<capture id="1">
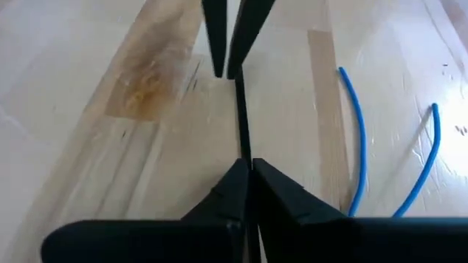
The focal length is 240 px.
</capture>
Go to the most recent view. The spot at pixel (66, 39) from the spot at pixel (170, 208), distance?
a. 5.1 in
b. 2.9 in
a
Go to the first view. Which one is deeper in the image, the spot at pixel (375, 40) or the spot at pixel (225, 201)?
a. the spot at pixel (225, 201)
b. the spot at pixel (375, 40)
b
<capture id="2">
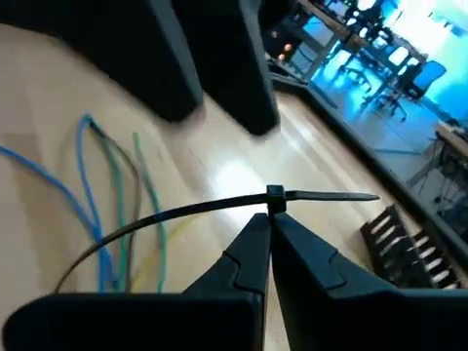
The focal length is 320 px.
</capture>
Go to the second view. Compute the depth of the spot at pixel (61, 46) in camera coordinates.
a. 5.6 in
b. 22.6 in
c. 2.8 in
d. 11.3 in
d
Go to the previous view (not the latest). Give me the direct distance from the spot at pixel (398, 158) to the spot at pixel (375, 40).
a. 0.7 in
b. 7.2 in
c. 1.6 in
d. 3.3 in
d
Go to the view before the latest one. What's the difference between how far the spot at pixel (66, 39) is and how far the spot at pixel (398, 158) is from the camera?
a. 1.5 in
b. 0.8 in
a
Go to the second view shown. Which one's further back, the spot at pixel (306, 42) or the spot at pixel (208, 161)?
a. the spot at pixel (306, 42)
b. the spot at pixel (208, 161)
a
